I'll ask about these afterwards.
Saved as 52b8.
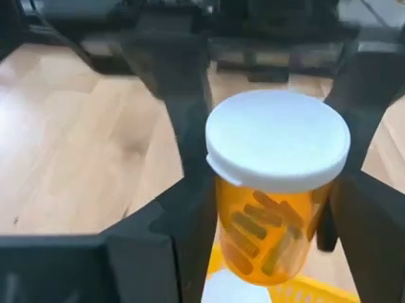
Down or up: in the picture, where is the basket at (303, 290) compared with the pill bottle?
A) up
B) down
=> B
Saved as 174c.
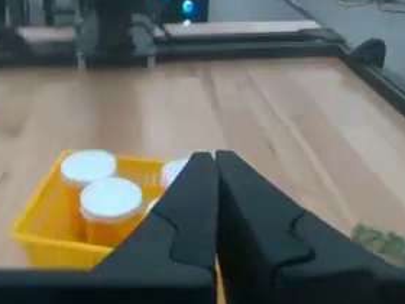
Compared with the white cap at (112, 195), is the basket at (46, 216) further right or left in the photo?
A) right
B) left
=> B
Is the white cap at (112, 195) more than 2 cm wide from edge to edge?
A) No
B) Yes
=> B
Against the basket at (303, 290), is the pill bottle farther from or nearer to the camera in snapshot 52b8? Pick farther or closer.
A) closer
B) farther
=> A
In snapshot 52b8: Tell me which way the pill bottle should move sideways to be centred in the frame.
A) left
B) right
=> A
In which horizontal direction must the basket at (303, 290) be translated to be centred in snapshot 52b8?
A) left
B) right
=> A
